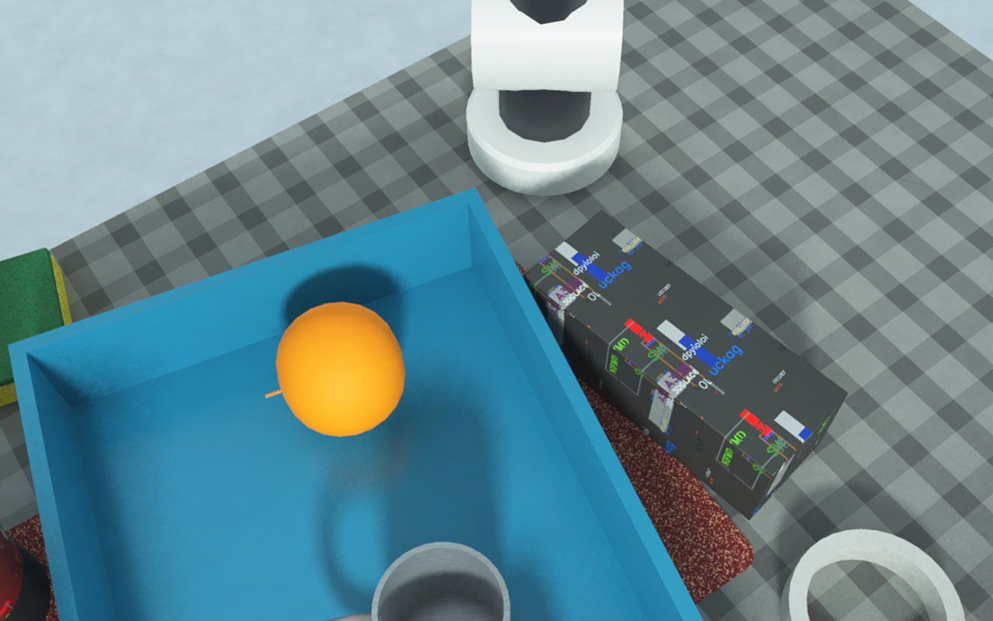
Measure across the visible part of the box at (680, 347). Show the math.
Physical size ~ 9.5 cm
Edges: (624, 415), (721, 299)
Apparent size = sqrt((721 - 624)**2 + (415 - 299)**2) = 151 px
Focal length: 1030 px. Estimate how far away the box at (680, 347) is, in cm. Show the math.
Distance from the camera = focal length * physical size / apparent size = 1030 * 9.5 / 151 = 64.8 cm
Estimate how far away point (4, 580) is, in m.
0.55
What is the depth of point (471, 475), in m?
0.64
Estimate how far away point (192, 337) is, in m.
0.66
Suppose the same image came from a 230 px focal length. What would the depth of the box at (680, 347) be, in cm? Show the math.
Distance from the camera = focal length * physical size / apparent size = 230 * 9.5 / 151 = 14.5 cm
